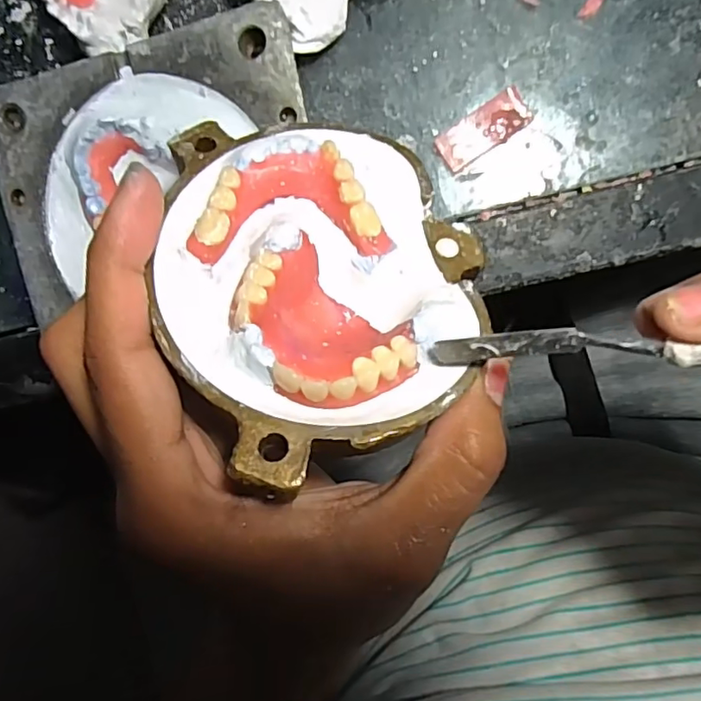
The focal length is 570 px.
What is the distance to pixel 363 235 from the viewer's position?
17.2 cm

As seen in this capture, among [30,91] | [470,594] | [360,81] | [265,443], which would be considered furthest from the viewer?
[470,594]

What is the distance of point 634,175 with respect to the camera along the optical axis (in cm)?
24.1

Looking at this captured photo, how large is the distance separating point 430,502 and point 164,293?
0.092 meters

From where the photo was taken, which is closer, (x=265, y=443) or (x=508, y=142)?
(x=265, y=443)

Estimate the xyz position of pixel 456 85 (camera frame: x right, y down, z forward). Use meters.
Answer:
(0.045, -0.113, 0.241)

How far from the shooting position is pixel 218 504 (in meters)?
0.148

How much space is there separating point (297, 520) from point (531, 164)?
0.584ft

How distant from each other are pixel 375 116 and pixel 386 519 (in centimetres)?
17.4

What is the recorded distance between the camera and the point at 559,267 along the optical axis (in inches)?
9.79

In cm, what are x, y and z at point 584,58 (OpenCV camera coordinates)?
(9.7, -12.1, 23.5)

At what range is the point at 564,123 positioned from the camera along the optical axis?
0.239m

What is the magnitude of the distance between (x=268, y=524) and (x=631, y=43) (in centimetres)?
23.3

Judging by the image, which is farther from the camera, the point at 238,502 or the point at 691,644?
the point at 691,644

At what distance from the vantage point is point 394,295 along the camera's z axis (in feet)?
0.565

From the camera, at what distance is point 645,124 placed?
9.32 inches

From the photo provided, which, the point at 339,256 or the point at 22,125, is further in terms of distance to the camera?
the point at 22,125

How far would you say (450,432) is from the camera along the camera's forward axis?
6.12 inches

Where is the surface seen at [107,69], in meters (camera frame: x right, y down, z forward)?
(-0.093, -0.107, 0.217)

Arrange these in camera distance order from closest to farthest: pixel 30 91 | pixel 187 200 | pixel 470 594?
pixel 187 200
pixel 30 91
pixel 470 594

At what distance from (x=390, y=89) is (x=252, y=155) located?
0.101 meters

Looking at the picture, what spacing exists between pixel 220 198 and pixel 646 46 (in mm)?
189

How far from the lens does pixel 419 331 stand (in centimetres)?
15.2
